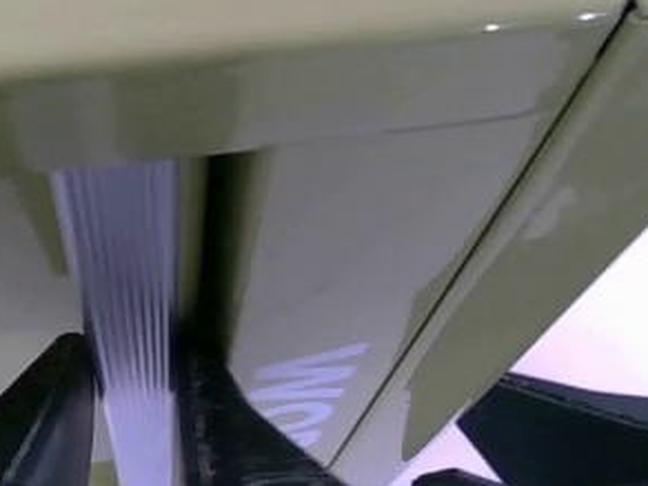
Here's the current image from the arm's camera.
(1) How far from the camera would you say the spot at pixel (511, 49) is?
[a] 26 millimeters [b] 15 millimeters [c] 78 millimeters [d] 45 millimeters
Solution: c
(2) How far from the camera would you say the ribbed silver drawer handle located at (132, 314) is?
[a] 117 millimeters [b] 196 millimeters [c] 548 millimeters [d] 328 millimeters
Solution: a
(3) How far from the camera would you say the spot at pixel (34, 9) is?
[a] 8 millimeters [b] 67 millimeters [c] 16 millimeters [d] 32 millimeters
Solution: b
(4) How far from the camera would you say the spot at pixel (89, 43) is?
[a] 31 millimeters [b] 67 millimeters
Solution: b
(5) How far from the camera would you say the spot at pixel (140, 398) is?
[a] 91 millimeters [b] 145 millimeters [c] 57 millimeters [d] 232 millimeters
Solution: b
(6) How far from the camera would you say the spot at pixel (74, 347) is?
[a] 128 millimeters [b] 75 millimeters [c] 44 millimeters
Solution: a
